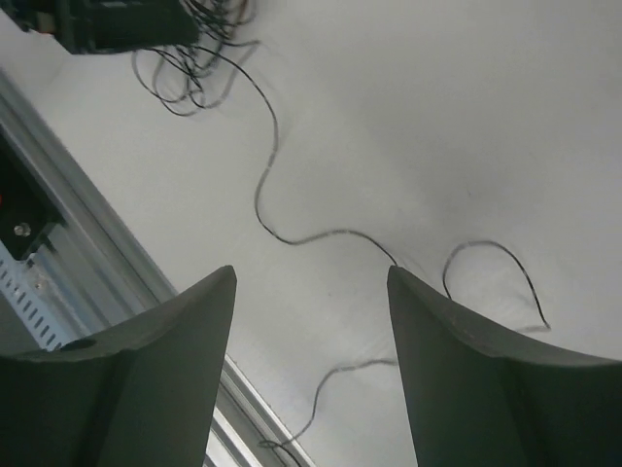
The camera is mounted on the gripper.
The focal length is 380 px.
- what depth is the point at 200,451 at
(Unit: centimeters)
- approximately 10.9 centimeters
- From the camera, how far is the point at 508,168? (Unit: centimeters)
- approximately 24.2 centimeters
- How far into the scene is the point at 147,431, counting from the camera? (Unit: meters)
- approximately 0.075 meters
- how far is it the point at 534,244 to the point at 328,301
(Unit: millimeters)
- approximately 143 millimeters
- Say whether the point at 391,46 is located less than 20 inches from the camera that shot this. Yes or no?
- yes
